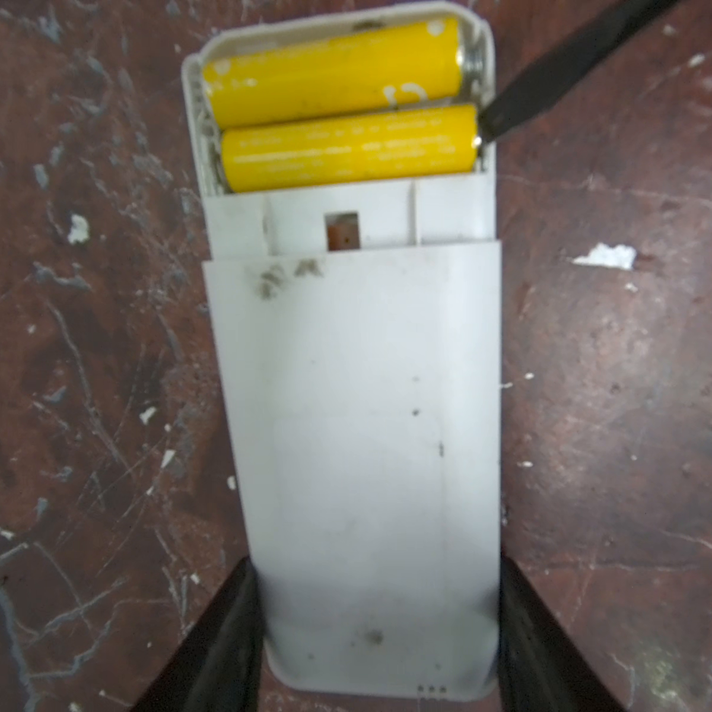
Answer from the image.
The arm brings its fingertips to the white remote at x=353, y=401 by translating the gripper 0.5 cm to the left, 4.9 cm up and 0.1 cm back.
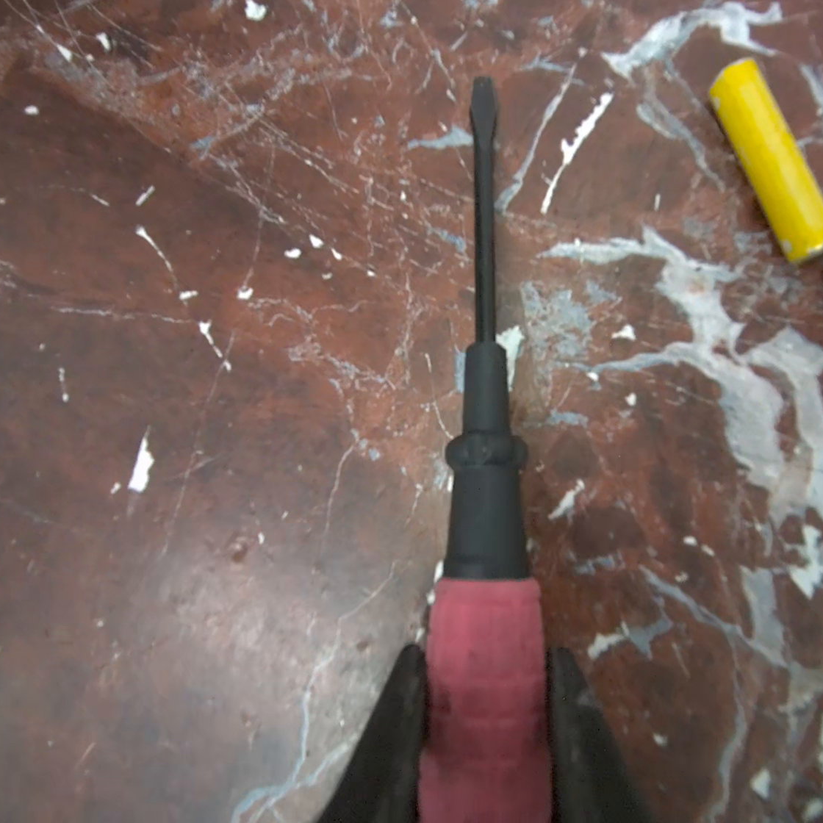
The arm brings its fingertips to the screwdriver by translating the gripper 0.3 cm to the right, 6.0 cm up and 5.1 cm forward.
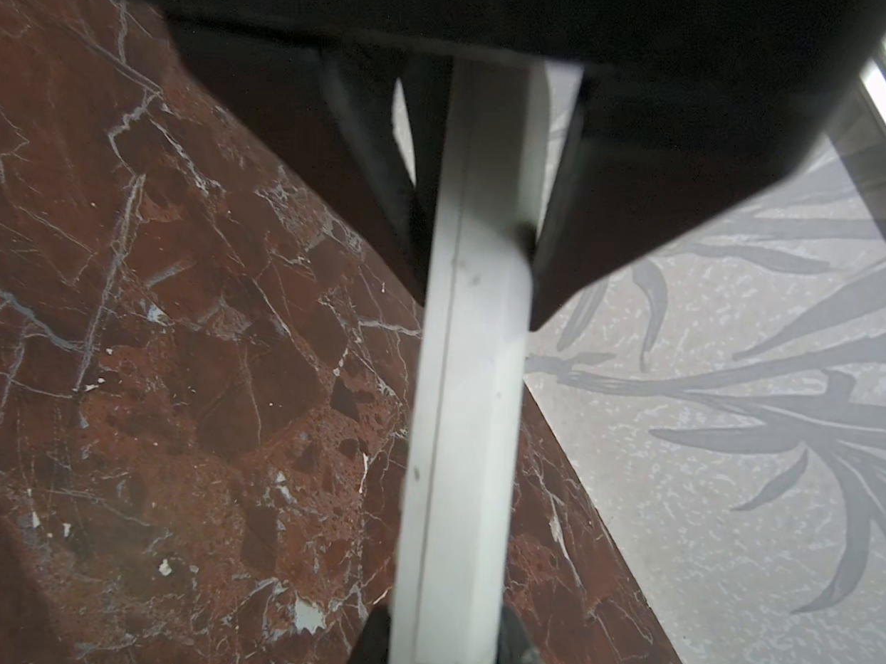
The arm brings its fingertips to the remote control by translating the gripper 0.5 cm to the right, 4.4 cm up and 0.2 cm back.
